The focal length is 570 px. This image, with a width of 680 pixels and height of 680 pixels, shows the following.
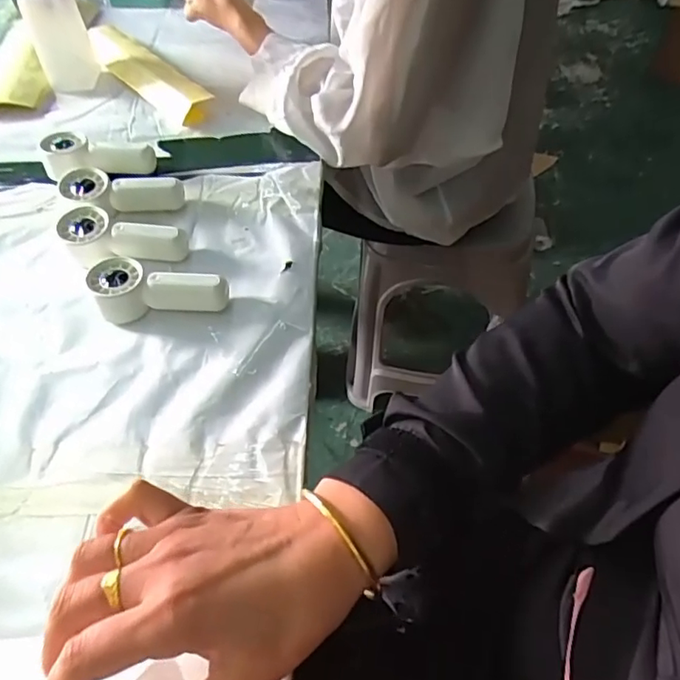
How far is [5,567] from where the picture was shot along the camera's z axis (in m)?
0.349

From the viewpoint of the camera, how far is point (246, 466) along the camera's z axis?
38.8 cm

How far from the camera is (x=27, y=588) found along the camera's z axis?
340 mm

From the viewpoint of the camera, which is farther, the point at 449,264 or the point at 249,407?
the point at 449,264

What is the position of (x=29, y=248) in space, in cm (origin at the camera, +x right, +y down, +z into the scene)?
(-28.7, -8.4, 52.8)

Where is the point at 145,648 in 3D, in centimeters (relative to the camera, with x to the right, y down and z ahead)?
(-8.1, 12.9, 23.8)

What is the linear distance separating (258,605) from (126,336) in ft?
0.911

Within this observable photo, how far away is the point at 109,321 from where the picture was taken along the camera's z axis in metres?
0.465

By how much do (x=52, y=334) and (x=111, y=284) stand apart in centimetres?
6.3

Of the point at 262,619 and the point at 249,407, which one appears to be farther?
the point at 249,407

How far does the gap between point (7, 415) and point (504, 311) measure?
0.735m

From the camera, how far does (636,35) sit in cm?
204.3

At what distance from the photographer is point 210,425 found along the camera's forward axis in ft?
1.339

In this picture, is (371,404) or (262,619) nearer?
(262,619)

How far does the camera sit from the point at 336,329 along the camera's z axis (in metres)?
1.402

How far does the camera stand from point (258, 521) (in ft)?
0.951

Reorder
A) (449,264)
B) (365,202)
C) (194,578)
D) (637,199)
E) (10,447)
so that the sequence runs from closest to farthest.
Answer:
(194,578) < (10,447) < (365,202) < (449,264) < (637,199)

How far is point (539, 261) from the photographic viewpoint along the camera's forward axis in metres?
1.476

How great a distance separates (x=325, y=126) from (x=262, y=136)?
0.099m

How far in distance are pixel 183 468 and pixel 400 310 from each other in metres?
1.037

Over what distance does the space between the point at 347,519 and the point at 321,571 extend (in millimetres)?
27

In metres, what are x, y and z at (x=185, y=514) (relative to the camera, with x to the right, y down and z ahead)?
(-0.080, 0.090, 0.294)

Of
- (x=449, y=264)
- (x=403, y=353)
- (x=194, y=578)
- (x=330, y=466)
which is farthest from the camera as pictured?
(x=403, y=353)
